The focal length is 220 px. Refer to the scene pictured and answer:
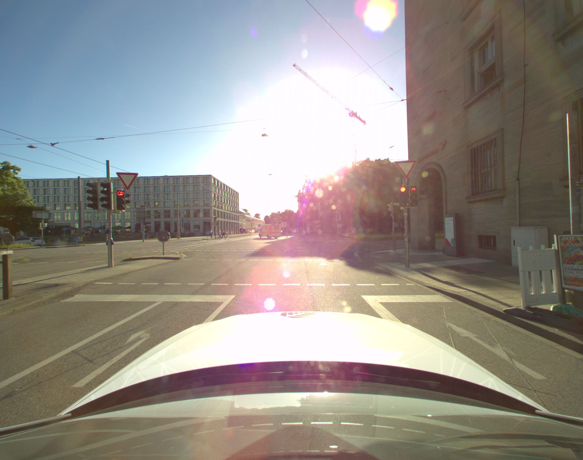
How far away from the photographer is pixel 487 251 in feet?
28.3

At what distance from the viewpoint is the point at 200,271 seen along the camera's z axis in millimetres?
8304

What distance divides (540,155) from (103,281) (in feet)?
45.5

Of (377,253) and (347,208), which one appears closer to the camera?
(377,253)

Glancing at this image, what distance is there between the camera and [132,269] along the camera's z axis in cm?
852

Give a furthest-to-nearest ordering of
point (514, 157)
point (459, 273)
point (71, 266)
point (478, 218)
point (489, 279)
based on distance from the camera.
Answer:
point (71, 266), point (478, 218), point (514, 157), point (459, 273), point (489, 279)

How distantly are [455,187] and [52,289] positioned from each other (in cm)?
1494

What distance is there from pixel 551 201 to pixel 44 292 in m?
13.9

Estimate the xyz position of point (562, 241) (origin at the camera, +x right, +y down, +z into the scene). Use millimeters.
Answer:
(4412, 204, 3610)

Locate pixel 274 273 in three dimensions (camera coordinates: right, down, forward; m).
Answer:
(-0.76, 1.60, 7.94)

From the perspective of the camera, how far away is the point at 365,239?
24.1m

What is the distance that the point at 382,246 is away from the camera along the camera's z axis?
59.1ft

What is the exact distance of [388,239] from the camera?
945 inches

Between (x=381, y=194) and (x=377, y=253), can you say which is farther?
(x=381, y=194)

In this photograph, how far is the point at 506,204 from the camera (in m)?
7.77

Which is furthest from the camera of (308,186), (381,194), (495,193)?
(308,186)

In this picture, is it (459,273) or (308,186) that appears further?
(308,186)

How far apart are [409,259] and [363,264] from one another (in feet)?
7.88

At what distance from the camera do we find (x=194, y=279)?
683 cm

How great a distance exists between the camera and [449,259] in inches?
357

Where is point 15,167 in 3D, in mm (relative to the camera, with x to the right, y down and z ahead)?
(-54008, -11657, 42045)

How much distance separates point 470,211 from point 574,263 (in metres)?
6.74

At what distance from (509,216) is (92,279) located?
14117mm
